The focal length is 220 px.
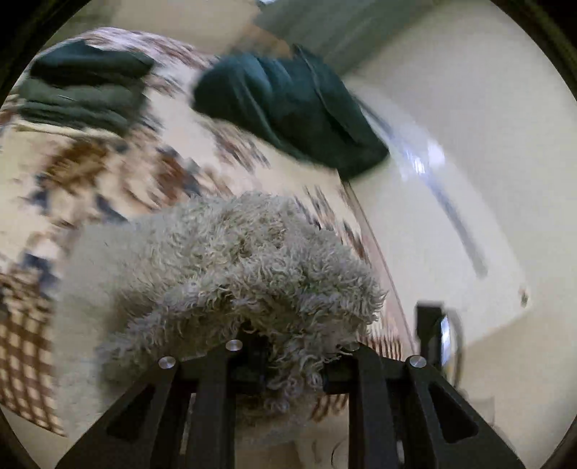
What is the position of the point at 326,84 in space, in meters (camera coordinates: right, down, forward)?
(0.137, -0.595, 0.658)

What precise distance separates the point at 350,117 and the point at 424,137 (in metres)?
0.35

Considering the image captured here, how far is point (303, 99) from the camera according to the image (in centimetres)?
63.0

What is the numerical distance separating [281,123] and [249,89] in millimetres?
164

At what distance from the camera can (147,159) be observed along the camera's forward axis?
13.81 inches

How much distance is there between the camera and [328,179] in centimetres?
87.4

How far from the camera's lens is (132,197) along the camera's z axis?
0.971 feet

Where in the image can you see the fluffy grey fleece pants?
(231,274)

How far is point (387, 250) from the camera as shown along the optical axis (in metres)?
0.75

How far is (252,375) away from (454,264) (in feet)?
2.41

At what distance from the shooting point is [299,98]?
2.055 ft

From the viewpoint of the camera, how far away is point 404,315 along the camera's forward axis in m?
0.63

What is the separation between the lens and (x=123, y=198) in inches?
11.10

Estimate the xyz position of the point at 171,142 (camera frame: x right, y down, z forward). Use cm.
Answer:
(-27.7, -23.8, 41.9)

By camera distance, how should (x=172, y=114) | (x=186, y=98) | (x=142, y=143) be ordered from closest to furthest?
(x=142, y=143) < (x=172, y=114) < (x=186, y=98)

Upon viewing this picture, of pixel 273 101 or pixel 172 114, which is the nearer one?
pixel 172 114

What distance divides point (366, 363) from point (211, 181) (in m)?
0.46

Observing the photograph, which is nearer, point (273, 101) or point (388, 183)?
point (273, 101)
